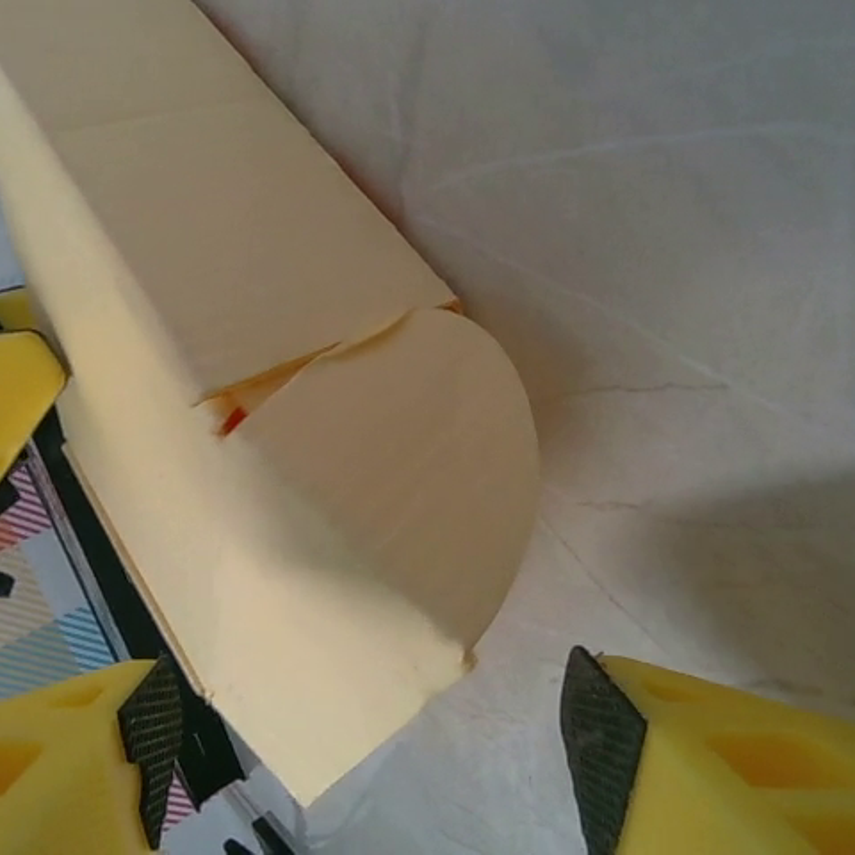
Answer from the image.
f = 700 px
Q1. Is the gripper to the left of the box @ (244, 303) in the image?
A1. No

